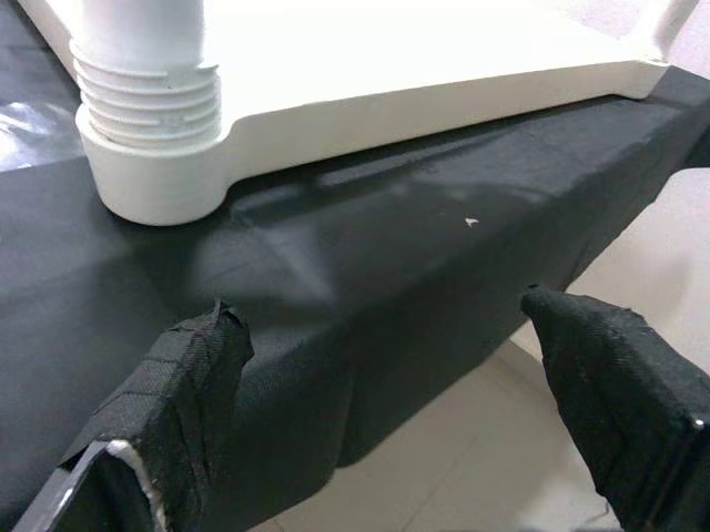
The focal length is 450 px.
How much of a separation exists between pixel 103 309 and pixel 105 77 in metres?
0.069

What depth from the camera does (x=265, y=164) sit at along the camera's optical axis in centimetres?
20.5

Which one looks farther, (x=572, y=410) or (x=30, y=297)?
(x=30, y=297)

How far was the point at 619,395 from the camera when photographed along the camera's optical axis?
2.86 inches

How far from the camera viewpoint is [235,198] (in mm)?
192

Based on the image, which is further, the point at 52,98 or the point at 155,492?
the point at 52,98

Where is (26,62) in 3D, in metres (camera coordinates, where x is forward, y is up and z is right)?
(0.229, 0.103, -0.171)

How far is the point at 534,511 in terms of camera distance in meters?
0.850

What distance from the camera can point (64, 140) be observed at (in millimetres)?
190

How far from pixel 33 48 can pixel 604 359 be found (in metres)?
0.303

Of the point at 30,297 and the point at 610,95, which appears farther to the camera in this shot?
the point at 610,95

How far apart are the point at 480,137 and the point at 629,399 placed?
0.816 ft

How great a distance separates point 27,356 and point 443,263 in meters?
0.152

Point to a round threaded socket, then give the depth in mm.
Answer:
[151,132], 143 mm

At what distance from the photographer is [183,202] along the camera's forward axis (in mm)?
166

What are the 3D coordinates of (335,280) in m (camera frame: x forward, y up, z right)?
(0.172, -0.007, -0.009)

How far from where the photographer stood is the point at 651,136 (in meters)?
0.365

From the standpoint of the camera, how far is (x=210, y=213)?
181 mm
